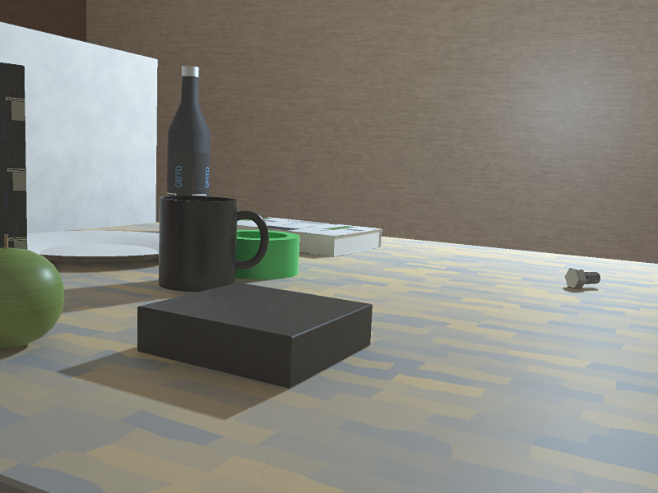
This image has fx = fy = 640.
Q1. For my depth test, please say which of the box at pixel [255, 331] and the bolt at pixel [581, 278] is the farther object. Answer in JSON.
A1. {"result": "bolt"}

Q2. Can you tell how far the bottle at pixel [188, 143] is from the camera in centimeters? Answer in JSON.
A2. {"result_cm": 113.4}

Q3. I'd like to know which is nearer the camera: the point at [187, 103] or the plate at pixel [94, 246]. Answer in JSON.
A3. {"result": "plate at pixel [94, 246]"}

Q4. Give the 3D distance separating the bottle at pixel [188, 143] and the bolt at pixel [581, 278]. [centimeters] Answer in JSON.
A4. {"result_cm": 69.1}

